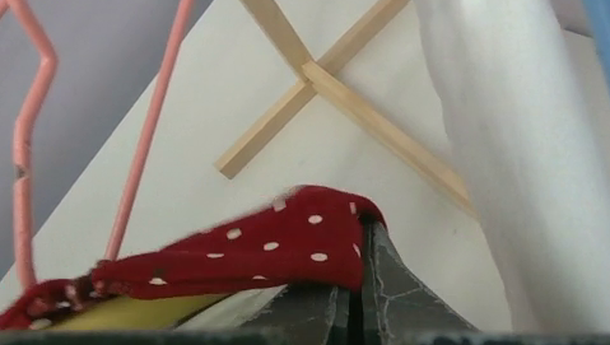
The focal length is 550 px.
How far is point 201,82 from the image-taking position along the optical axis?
65.4 centimetres

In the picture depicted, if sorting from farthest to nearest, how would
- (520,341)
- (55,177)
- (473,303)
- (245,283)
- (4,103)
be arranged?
(55,177) > (4,103) > (473,303) > (245,283) > (520,341)

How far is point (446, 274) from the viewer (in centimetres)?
45.9

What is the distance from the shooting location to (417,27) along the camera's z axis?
56.5cm

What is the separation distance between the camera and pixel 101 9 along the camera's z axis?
25.51 inches

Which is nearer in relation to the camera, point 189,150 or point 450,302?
point 450,302

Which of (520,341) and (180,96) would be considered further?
(180,96)

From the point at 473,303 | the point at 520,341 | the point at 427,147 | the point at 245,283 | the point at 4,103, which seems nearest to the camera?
the point at 520,341

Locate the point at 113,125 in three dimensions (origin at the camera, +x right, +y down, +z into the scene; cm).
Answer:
(-23.1, -5.8, 70.2)

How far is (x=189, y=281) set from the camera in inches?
4.49

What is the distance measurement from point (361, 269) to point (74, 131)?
65.4cm

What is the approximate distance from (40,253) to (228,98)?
10.78 inches

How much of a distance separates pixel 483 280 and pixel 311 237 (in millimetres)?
364

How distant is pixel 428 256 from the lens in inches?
18.55

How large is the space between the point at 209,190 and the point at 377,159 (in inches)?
7.21

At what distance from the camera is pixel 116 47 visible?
0.68m

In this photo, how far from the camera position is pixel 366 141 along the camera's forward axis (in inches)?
21.18

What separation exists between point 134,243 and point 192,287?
515 mm

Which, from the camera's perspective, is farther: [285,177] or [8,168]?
[8,168]

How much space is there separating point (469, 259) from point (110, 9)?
19.24 inches

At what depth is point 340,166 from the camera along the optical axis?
0.54 m

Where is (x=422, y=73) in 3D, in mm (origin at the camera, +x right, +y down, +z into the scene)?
(118, -99, 542)

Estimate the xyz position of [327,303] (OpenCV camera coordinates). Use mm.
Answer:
(4, 21, 89)
